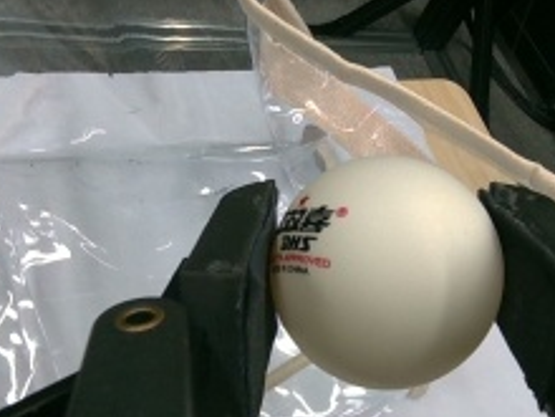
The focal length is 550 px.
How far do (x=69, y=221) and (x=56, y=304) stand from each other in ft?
0.175

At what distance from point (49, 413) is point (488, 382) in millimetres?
354

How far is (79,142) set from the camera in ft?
1.243

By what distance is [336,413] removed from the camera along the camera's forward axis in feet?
1.085

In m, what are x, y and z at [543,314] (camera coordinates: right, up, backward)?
(0.037, -0.015, -0.073)

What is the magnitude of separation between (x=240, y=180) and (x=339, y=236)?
0.315 m

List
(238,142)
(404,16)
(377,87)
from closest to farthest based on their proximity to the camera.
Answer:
1. (377,87)
2. (238,142)
3. (404,16)

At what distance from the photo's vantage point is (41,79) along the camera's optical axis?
395 millimetres

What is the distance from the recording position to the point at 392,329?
7.9 centimetres

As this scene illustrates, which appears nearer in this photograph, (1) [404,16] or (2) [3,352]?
(2) [3,352]

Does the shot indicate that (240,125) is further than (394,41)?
No

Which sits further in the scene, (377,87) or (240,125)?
(240,125)

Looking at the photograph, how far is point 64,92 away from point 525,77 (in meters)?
1.423

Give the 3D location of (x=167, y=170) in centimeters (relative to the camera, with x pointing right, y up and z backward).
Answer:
(-7.4, 2.6, -38.6)

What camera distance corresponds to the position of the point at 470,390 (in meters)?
0.358

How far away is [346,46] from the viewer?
4.565 ft

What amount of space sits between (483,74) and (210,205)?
1.149 m

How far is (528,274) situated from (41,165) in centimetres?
34.4

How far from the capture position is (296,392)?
1.087 ft

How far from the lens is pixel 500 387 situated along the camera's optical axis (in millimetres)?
363

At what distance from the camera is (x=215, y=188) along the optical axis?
388 mm

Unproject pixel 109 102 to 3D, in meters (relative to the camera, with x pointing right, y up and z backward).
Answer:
(-0.117, 0.075, -0.400)

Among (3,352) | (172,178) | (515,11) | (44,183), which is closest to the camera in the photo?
(3,352)
